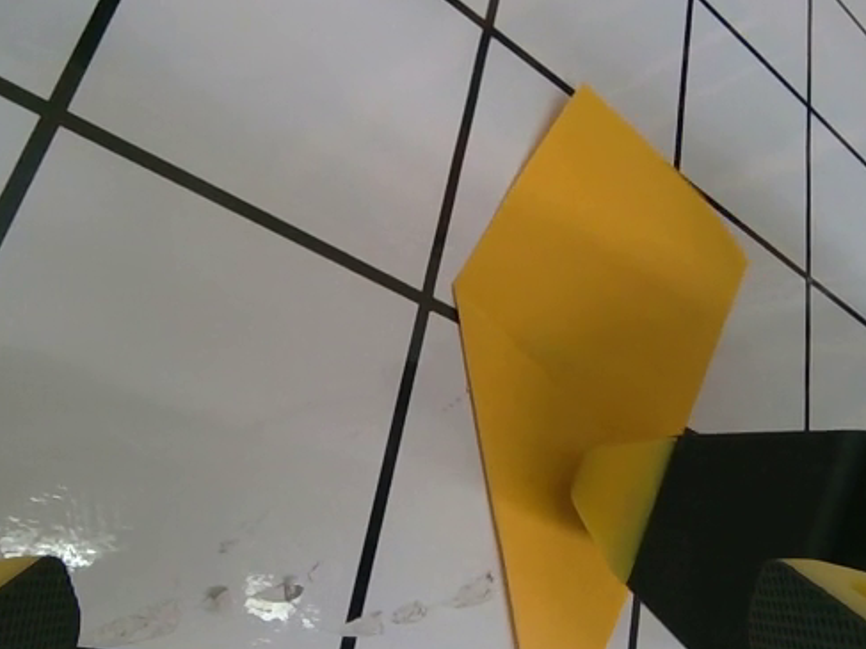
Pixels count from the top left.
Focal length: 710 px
would 9 inches of forward travel leave the gripper short of the orange-yellow paper at column 598, row 281
1: Yes
2: No
2
Is the orange-yellow paper at column 598, row 281 within 1 inch of the gripper's line of approach?
1: No
2: Yes
1
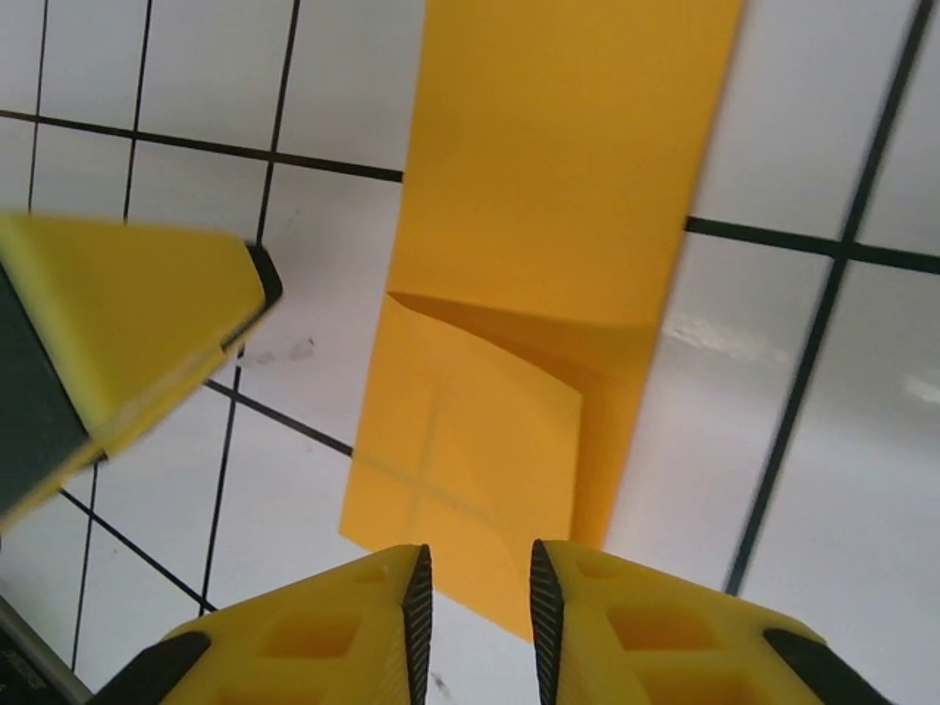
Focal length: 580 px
would 8 inches of forward travel leave the gripper short of the thin orange-yellow paper sheet at column 563, row 110
1: No
2: Yes
1
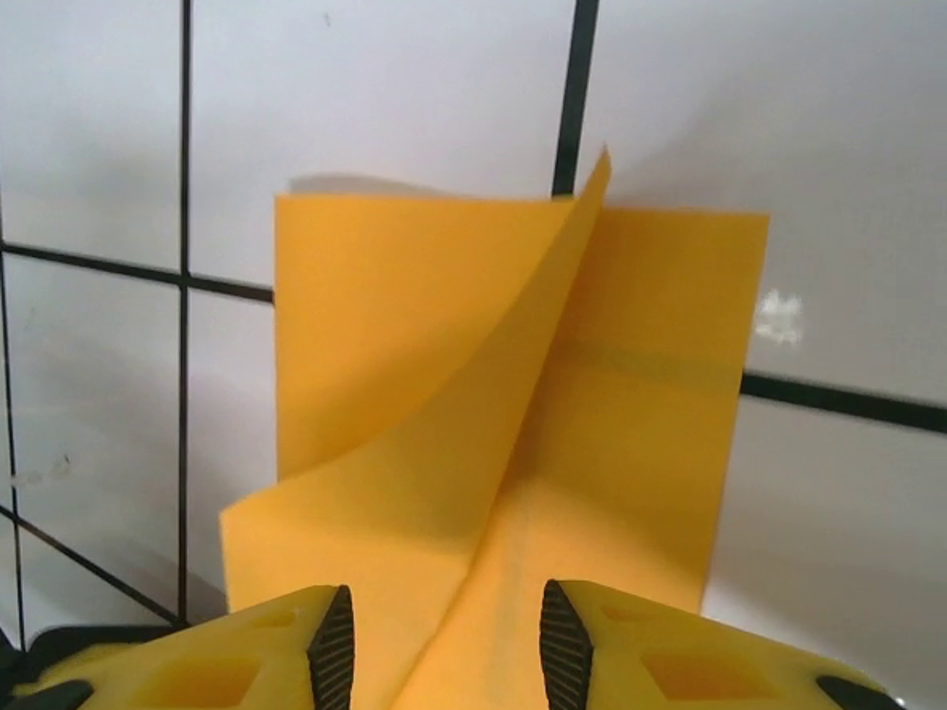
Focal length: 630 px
would 0.78 inches of forward travel leave the gripper short of the thin orange-yellow paper sheet at column 511, row 374
1: Yes
2: No
1
